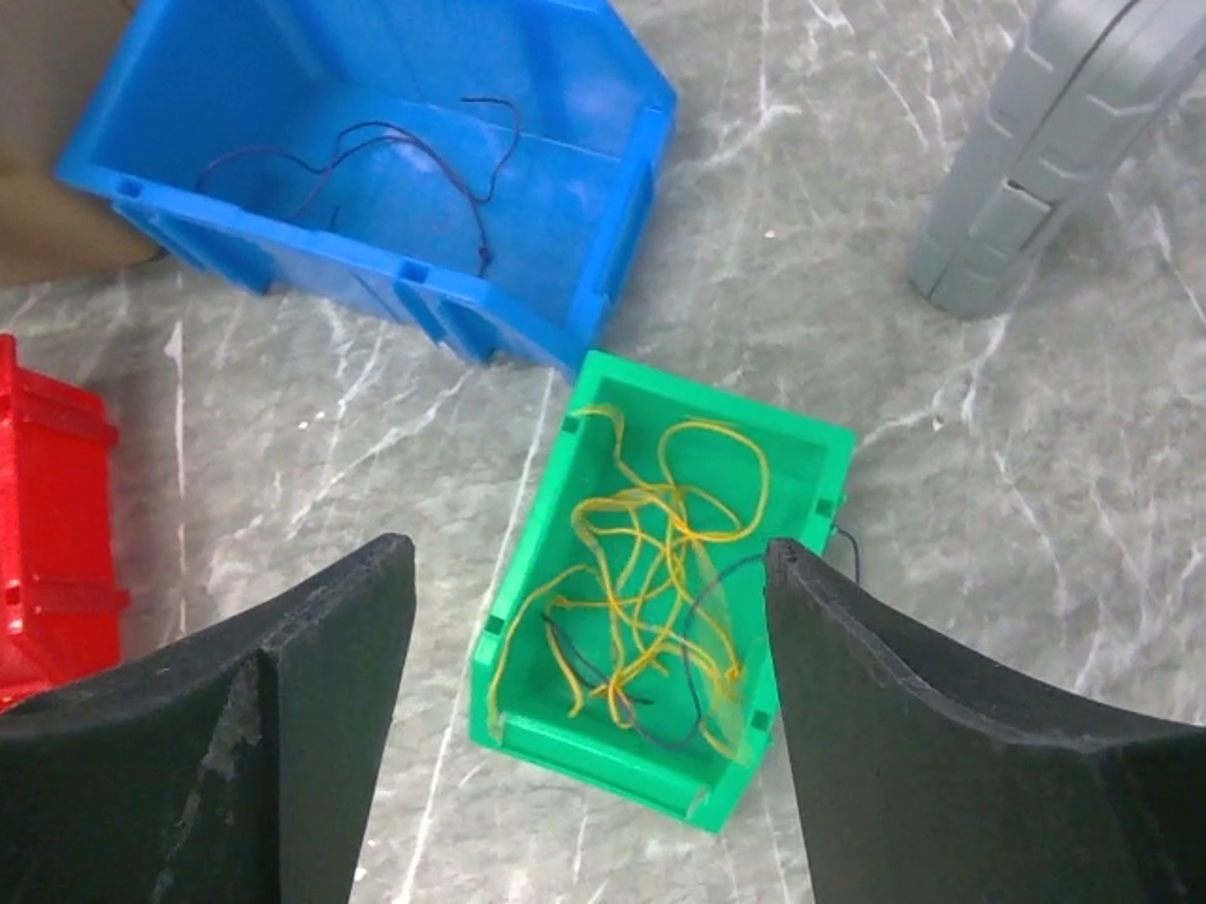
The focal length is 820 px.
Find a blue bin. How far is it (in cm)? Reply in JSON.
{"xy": [249, 83], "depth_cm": 43.1}
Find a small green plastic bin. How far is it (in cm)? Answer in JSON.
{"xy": [686, 782], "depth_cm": 34.8}
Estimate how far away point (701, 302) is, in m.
0.440
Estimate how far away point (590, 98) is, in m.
0.415
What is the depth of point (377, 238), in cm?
45.6
